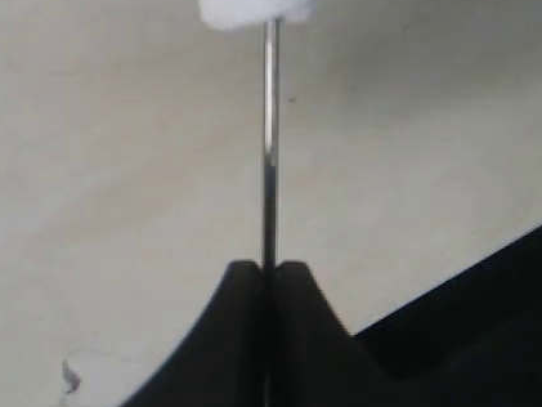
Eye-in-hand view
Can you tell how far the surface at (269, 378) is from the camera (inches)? It's about 4.3 in away.
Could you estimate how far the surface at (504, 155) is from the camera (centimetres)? Looks like 21.1 cm.
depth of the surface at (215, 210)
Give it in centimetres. Looks like 18.3 cm.
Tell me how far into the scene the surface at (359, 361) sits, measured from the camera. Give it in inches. That's 3.4 in.
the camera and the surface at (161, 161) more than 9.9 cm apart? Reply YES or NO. YES
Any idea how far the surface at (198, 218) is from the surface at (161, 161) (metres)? About 0.022 m.
